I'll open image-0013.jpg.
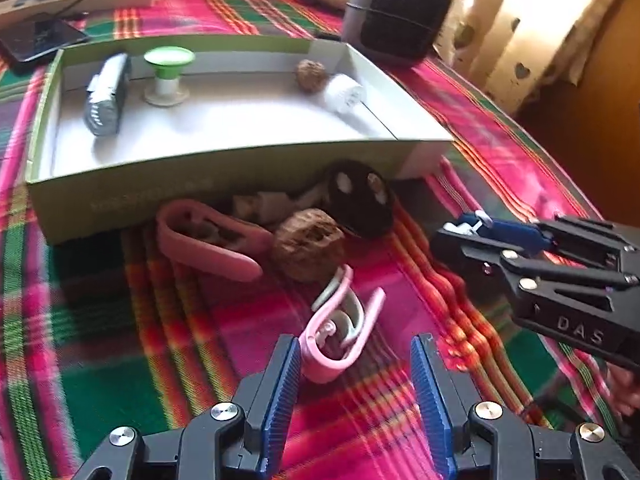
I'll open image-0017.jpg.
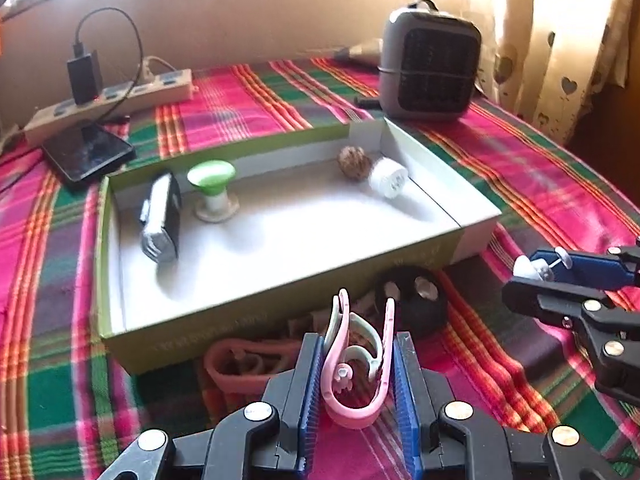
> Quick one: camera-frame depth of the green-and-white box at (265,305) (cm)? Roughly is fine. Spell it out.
sixteen centimetres
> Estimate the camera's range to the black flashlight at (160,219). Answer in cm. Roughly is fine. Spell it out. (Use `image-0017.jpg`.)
nineteen centimetres
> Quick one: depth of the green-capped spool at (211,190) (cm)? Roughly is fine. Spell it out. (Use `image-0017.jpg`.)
twenty-two centimetres
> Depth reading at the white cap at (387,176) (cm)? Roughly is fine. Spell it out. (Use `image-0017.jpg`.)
twenty-six centimetres
